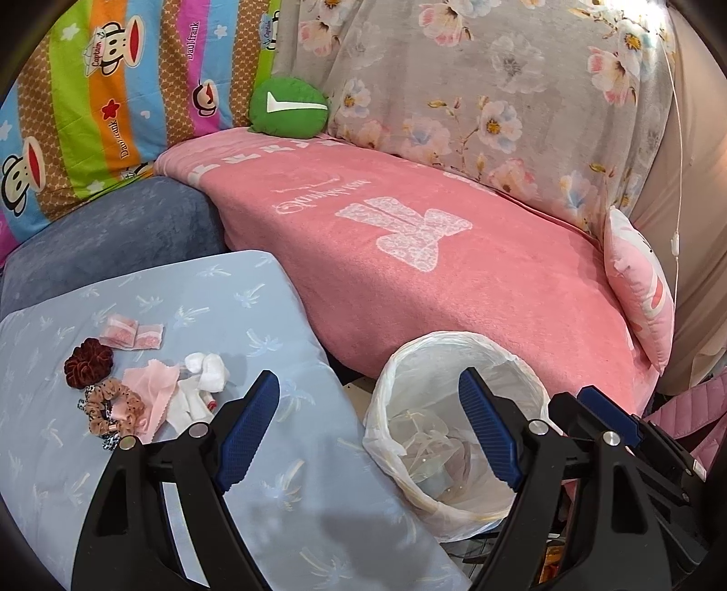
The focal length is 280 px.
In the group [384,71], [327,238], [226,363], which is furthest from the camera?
[384,71]

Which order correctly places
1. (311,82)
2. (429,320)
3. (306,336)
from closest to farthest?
1. (306,336)
2. (429,320)
3. (311,82)

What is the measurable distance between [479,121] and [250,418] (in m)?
0.98

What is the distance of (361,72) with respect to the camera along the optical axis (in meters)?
0.82

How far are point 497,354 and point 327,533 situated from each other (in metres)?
0.31

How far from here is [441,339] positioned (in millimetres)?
359

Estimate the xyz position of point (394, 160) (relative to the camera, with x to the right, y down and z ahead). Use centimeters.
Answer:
(8.4, -47.5, 89.1)

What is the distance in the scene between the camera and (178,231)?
0.58 meters

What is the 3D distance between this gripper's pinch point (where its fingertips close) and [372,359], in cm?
35.8

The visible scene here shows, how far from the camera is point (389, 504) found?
0.671ft

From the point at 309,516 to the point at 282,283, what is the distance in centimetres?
31.8

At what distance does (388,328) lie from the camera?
1.445 feet

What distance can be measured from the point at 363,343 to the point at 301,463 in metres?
0.27

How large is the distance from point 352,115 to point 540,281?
3.103 feet

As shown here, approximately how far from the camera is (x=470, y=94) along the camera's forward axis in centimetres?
68.9

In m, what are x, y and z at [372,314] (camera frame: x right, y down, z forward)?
(0.004, 0.028, 0.449)

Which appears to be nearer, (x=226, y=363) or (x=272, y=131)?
(x=226, y=363)

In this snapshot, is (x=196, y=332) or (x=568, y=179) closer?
(x=196, y=332)

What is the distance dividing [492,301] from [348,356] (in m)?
0.28

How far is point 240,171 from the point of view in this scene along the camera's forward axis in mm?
616

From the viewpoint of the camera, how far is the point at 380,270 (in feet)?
1.38

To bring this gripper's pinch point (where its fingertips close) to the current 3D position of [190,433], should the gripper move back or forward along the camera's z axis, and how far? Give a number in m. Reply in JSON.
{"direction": "back", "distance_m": 0.062}

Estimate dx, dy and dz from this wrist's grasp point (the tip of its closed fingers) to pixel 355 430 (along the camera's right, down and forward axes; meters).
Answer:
(-0.014, 0.100, 0.130)

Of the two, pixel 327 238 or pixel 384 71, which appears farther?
pixel 384 71

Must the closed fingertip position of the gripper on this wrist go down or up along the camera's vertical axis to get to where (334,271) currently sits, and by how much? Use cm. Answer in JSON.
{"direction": "up", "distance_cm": 7.8}

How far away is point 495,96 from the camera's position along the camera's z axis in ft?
2.13

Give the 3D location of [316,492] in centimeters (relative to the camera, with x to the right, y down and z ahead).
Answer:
(-4.9, 17.6, 20.4)
